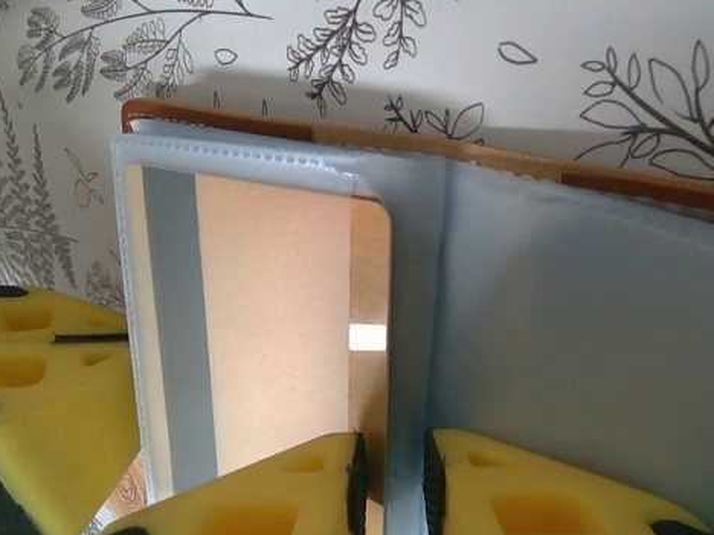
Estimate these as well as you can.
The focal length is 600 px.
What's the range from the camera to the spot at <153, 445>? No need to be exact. Roughly 12 cm from the viewpoint.
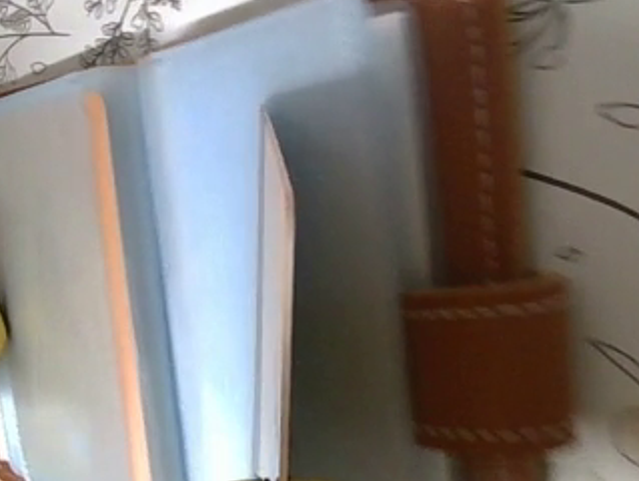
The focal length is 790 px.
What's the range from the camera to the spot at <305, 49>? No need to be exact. Roughly 11 cm from the viewpoint.
